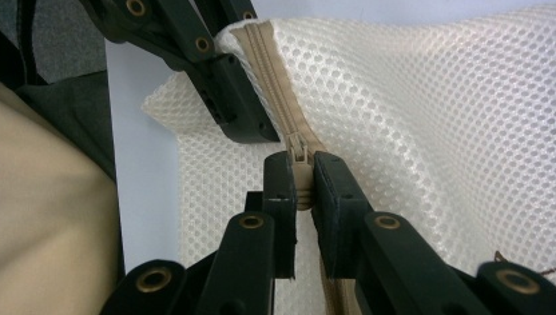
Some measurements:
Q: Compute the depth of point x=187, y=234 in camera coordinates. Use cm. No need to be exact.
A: Maybe 14 centimetres.
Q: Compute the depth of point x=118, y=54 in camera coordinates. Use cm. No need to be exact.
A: Maybe 16 centimetres.
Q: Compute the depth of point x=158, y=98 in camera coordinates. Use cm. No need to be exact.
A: Maybe 14 centimetres.
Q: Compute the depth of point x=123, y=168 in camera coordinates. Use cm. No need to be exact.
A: Maybe 15 centimetres.
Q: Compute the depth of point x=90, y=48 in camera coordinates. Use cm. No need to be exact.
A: Maybe 84 centimetres.
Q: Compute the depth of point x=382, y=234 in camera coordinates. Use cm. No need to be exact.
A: Maybe 6 centimetres.
